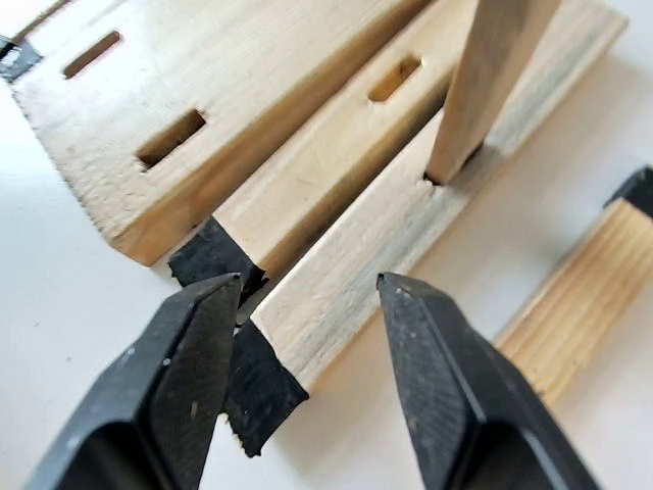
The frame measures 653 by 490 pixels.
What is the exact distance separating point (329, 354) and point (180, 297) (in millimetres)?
52

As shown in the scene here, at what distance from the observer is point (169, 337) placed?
0.062m

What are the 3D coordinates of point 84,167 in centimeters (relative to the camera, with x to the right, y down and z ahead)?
(-9.7, -3.9, 12.8)

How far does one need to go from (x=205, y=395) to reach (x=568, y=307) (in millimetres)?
118

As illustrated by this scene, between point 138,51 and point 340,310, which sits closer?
point 340,310

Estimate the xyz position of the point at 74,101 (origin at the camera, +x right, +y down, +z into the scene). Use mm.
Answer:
(-110, -73, 139)

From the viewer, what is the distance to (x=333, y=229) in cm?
11.8

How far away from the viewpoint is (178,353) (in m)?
0.060

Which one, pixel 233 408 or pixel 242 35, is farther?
pixel 242 35

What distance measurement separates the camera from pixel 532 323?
106mm

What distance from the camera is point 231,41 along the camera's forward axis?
5.59 inches

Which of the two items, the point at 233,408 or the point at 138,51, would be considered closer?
the point at 233,408

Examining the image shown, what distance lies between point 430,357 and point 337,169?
3.22 inches

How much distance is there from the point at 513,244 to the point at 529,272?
0.012 metres

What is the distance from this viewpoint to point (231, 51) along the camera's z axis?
0.460 feet

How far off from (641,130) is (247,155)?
0.174 metres

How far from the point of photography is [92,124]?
0.134 meters

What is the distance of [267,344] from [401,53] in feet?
0.436

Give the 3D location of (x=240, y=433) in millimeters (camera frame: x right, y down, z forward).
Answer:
(-26, 57, 104)

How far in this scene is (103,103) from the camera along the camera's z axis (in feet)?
0.451

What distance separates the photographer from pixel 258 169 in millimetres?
128
